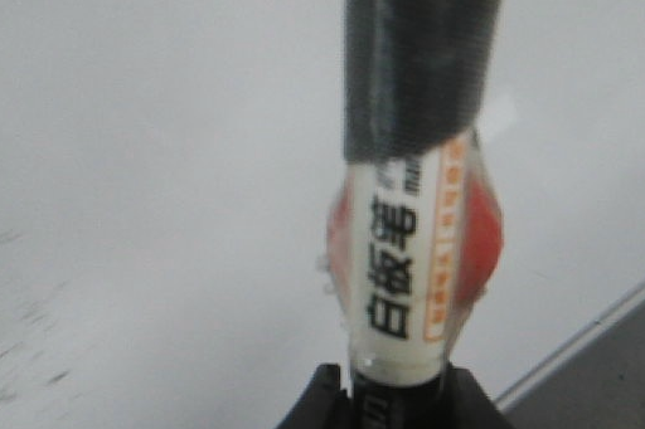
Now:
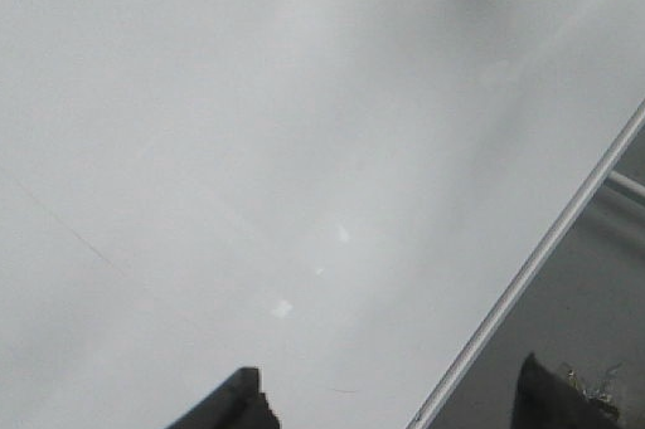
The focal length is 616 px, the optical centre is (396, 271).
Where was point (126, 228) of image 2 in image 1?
hidden
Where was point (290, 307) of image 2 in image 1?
[524, 166]
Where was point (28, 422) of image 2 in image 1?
[258, 223]
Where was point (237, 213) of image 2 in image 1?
[507, 40]
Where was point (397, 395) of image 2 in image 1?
[592, 291]
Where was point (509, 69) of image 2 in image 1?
out of view
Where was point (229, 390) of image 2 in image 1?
on the gripper
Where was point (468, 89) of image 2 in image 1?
out of view
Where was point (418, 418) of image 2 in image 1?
[603, 320]
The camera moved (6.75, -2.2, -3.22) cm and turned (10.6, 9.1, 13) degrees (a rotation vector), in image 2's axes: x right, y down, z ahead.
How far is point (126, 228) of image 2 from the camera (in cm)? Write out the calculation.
In image 1: hidden, so can't triangulate
Depth: about 28.4 cm
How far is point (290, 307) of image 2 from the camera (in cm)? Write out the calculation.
In image 1: (524, 166)
Lens distortion: small
With the camera's turn undone = (524, 166) rotated by (-10.6, -9.1, -13) degrees = (410, 267)
Disparity in x = 410 - 290 = 120 px
Pixels from centre = 410 - 396 = 14 px
Depth = (focal length * move right - pixels from centre * move ahead) / disparity = (616 * 6.75 - 14 * (-3.22)) / 120 = (4158 - (-45.08)) / 120 = 4203.08 / 120 = 35.0 cm
